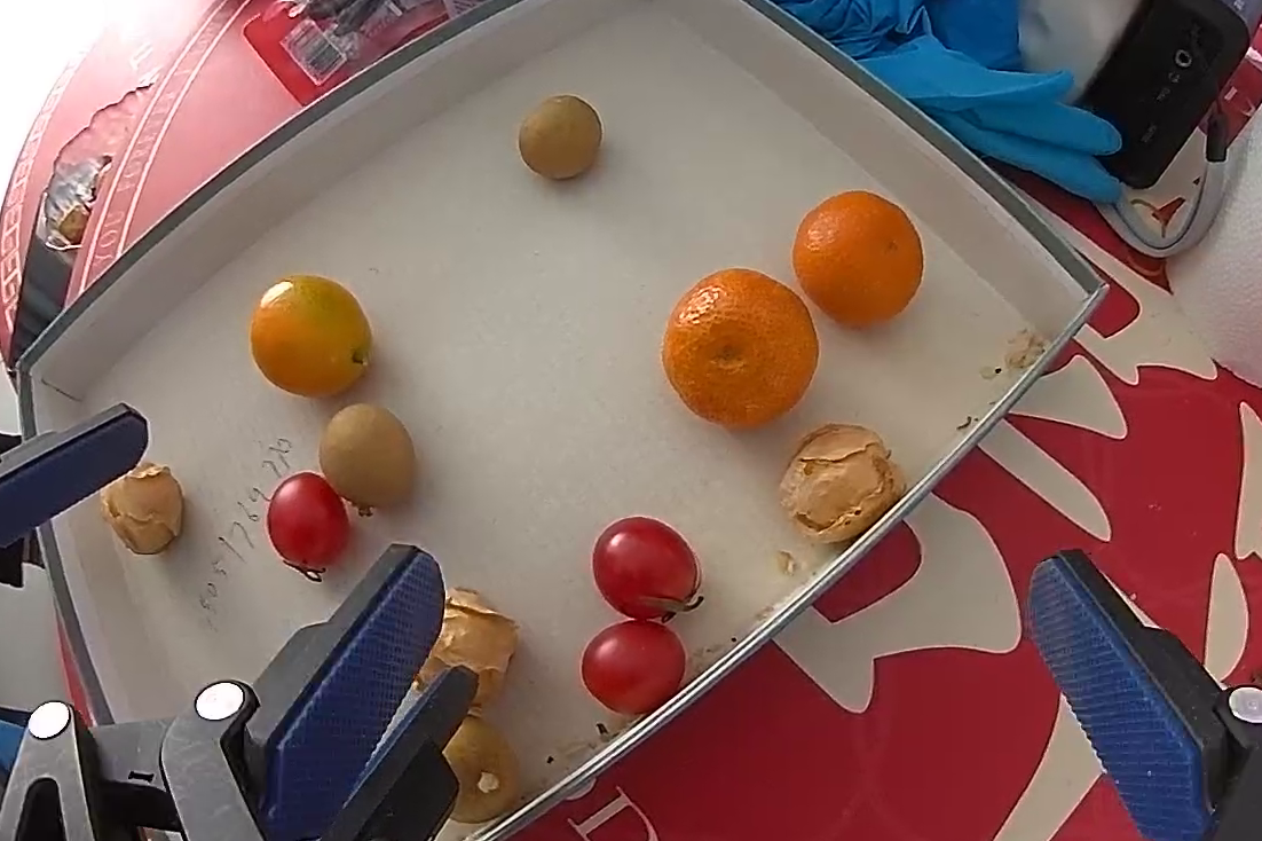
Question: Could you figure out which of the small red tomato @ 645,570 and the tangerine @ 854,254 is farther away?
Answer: the tangerine

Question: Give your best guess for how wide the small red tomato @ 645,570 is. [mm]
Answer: 24 mm

